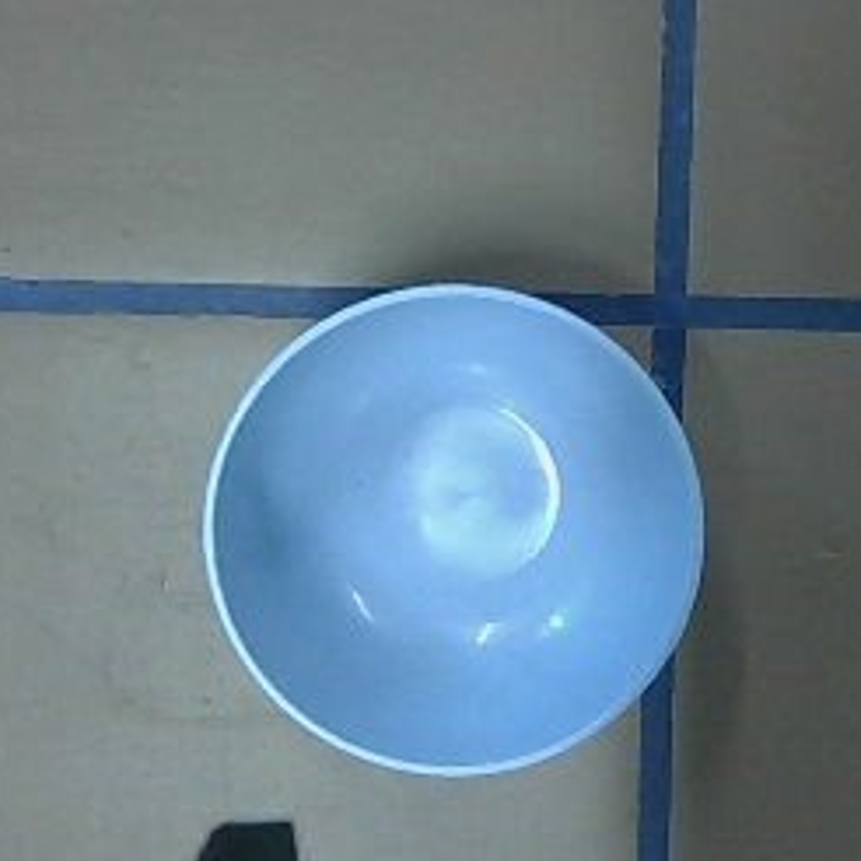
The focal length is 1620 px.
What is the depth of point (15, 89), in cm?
48.2
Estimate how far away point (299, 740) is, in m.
0.506
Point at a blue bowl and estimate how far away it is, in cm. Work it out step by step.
Position in the image: (453, 530)
Opposite edges: (208, 530), (701, 530)
Apparent size = 701 − 208 = 493 px
Physical size ≈ 13.6 cm
Depth = focal length × physical size / apparent size = 1620 × 13.6 / 493 = 44.7 cm
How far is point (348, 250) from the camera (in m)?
0.490
